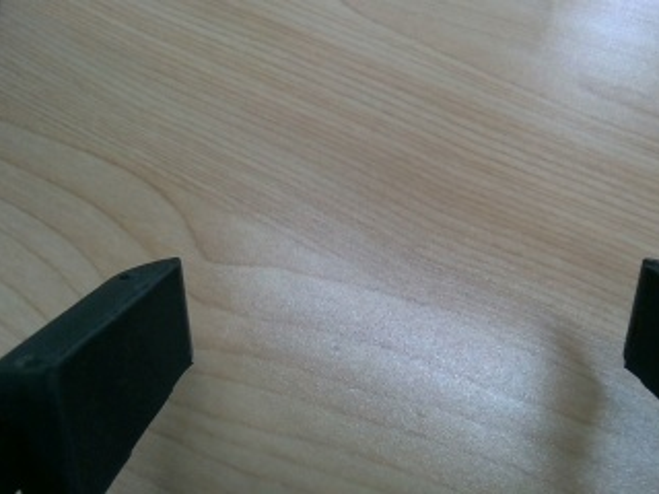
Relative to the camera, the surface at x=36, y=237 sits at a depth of 13 cm.
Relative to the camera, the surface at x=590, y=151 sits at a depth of 13 cm.
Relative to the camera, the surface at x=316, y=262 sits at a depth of 12 cm.
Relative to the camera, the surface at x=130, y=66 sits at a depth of 16 cm.
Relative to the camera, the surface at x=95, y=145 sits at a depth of 14 cm.
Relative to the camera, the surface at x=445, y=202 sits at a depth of 13 cm.
